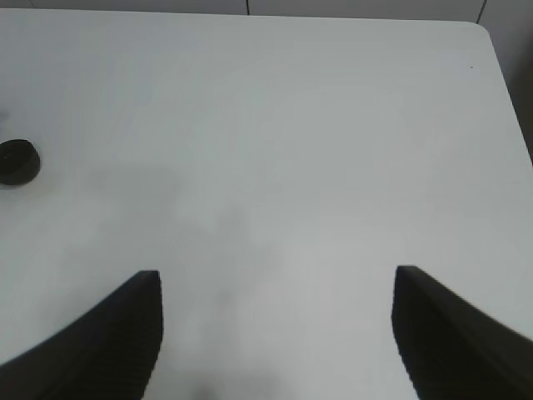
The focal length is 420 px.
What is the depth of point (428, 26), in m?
0.594
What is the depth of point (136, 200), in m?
0.414
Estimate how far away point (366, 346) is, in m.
0.341
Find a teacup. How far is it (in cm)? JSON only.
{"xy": [17, 162], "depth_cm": 41.8}
